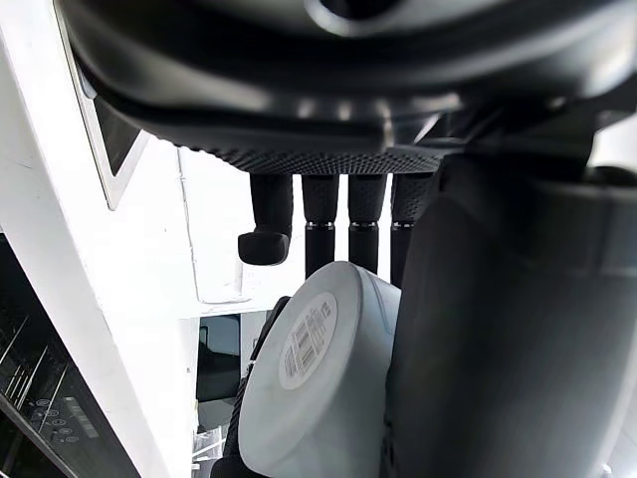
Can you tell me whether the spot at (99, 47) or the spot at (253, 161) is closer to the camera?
spot at (99, 47)
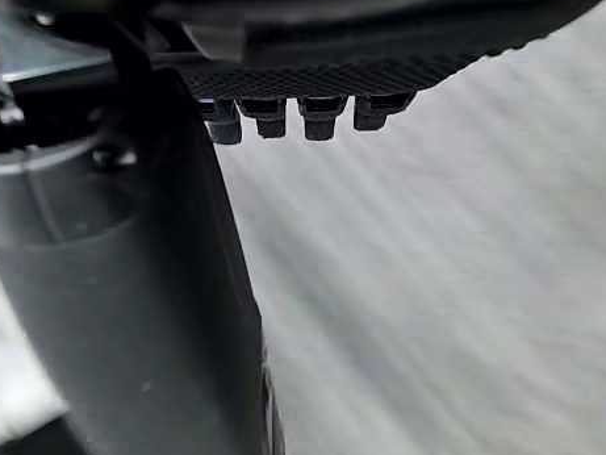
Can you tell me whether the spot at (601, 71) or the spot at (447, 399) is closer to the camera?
spot at (601, 71)
